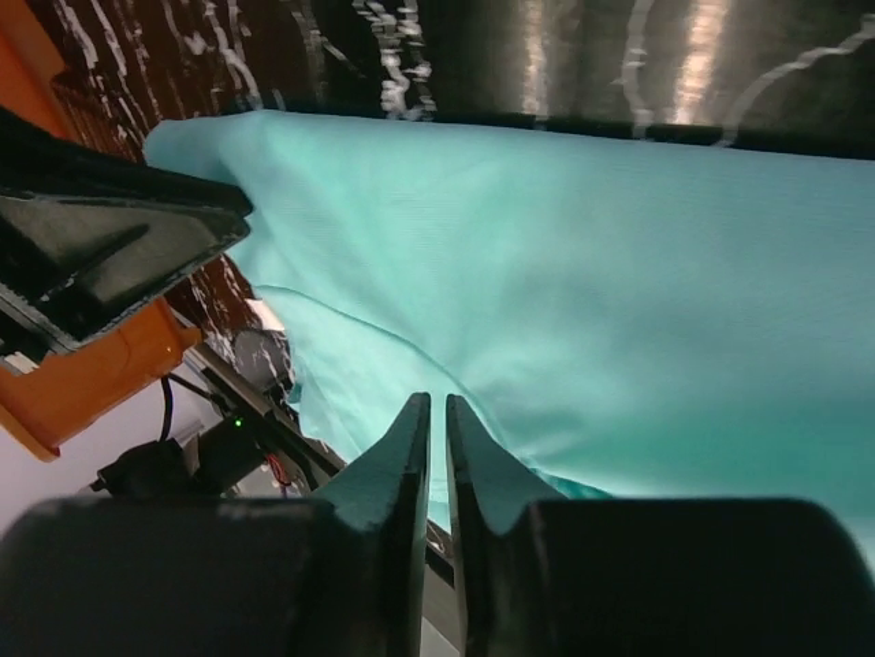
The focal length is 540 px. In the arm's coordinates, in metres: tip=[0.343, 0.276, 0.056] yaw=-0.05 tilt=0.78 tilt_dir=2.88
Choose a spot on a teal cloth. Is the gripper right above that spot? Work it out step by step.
Teal cloth: pixel (648, 314)
Going straight down, the gripper lands at: (519, 339)
Error right in the image ≈ 0.037 m
Error up in the image ≈ 0.029 m
Image right, in the arm's axes = (cos(yaw), sin(yaw)) = (cos(-0.05), sin(-0.05)) = (0.999, -0.050)
Image up, in the arm's axes = (-sin(yaw), cos(yaw)) = (0.050, 0.999)
Move = error right · image right + error up · image up = 0.037 · (0.999, -0.050) + 0.029 · (0.050, 0.999) = (0.038, 0.027) m
Goal = tip + move = (0.343, 0.276) + (0.038, 0.027) = (0.381, 0.303) m
Distance to move = √(0.038² + 0.027²) = 0.047 m
Lined up (within 0.02 m)? 0.047 ≥ 0.02, so no
